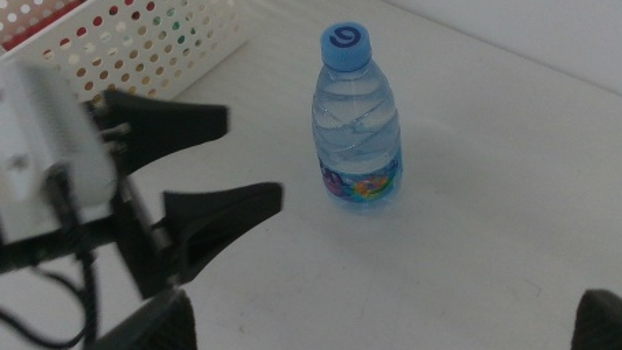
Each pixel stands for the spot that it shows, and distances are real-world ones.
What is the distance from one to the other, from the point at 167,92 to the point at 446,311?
1.076ft

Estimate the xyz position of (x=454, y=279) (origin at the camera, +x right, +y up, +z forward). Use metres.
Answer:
(0.108, -0.079, 0.460)

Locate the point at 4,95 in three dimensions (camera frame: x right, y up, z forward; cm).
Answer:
(-13.2, 3.5, 27.8)

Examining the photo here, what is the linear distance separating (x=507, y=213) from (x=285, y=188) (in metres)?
0.185

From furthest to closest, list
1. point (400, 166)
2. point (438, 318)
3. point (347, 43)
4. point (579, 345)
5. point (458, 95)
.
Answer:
1. point (458, 95)
2. point (400, 166)
3. point (438, 318)
4. point (347, 43)
5. point (579, 345)

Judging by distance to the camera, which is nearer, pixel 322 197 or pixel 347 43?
pixel 347 43

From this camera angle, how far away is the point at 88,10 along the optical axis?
0.474 m

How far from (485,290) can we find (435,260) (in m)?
0.043

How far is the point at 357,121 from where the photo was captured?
41.3 centimetres

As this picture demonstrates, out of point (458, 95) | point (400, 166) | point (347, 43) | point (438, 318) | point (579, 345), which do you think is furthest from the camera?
point (458, 95)

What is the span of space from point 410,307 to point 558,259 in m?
0.119

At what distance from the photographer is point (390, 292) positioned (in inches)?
18.12

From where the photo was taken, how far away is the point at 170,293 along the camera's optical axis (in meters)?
0.115

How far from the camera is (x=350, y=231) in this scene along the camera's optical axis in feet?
1.626

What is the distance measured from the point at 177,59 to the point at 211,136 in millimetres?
199

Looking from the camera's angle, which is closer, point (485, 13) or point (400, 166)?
point (400, 166)

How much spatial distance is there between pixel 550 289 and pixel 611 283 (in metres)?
0.045

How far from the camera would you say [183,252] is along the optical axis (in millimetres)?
308

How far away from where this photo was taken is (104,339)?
97 mm

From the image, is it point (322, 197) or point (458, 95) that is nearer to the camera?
point (322, 197)

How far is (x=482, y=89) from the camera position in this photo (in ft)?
1.861

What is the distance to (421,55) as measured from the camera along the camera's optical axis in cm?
60.2

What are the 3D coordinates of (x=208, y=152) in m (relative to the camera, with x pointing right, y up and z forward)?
(-0.092, 0.020, 0.561)
